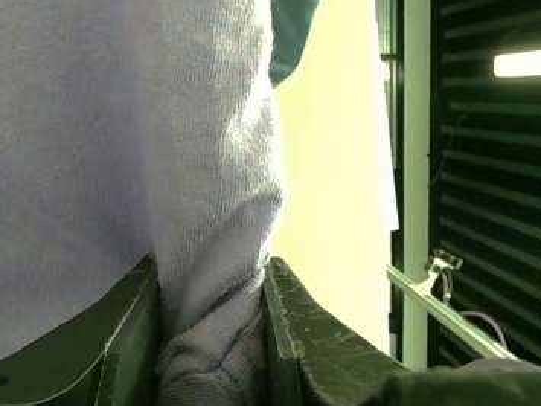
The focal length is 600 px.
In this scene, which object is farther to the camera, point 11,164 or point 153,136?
point 11,164

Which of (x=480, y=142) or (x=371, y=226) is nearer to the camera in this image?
(x=371, y=226)

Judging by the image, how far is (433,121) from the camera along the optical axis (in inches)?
166.54

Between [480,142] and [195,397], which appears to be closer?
[195,397]

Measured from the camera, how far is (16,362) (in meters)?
0.074

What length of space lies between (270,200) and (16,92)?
2.72 inches

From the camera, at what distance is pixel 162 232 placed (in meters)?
0.115

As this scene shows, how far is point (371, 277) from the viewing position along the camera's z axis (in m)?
0.878

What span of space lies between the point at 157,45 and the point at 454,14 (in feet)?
13.808

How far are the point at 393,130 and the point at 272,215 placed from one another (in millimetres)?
4244

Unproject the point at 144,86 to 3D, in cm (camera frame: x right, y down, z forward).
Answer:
(-2.4, -2.2, 11.1)

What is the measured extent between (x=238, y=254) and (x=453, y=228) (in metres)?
4.072

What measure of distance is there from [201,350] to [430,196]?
14.232 feet

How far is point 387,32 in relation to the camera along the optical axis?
4158mm

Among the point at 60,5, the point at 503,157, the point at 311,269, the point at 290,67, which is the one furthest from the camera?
the point at 503,157

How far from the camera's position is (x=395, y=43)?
13.705 ft

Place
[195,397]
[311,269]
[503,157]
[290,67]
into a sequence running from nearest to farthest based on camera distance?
[195,397] < [290,67] < [311,269] < [503,157]

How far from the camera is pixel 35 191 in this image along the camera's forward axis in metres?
0.144

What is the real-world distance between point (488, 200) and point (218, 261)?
3.701m

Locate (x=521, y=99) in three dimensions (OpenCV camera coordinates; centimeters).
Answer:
(133.8, -54.9, 324.4)

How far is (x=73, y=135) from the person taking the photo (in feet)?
0.460

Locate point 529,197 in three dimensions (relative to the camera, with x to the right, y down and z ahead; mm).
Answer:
(1351, -28, 3185)

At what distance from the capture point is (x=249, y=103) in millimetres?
114
